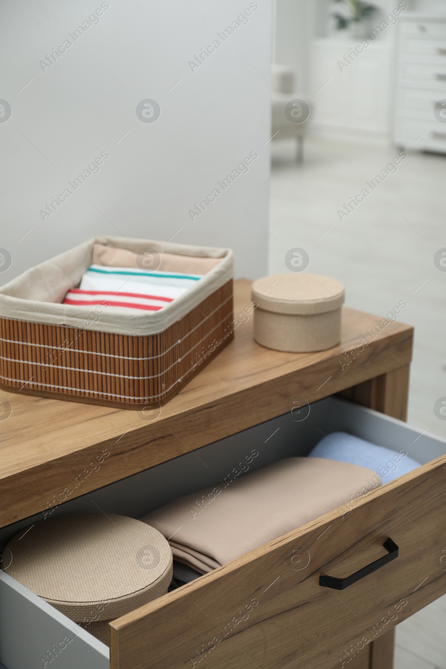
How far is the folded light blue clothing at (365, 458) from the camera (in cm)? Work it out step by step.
Edge pixels: (320, 440), (407, 473)
Physical size ≈ 13.6 cm
Apparent size = sqrt((407 - 320)^2 + (473 - 440)^2) = 93 px
Focal length ≈ 1520 px
Depth = focal length * physical size / apparent size = 1520 * 13.6 / 93 = 222.3 cm
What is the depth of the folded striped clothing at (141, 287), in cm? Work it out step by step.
Edge pixels: (63, 302), (201, 275)
Physical size ≈ 19.7 cm
Apparent size = sqrt((201 - 63)^2 + (302 - 275)^2) = 141 px
Depth = focal length * physical size / apparent size = 1520 * 19.7 / 141 = 212.4 cm
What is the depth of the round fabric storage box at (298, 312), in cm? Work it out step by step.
Edge pixels: (251, 296), (344, 296)
Physical size ≈ 13.3 cm
Apparent size = 344 - 251 = 93 px
Depth = focal length * physical size / apparent size = 1520 * 13.3 / 93 = 217.4 cm
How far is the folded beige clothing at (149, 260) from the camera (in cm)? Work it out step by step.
Edge pixels: (92, 252), (217, 264)
Physical size ≈ 18.3 cm
Apparent size = sqrt((217 - 92)^2 + (264 - 252)^2) = 126 px
Depth = focal length * physical size / apparent size = 1520 * 18.3 / 126 = 220.8 cm
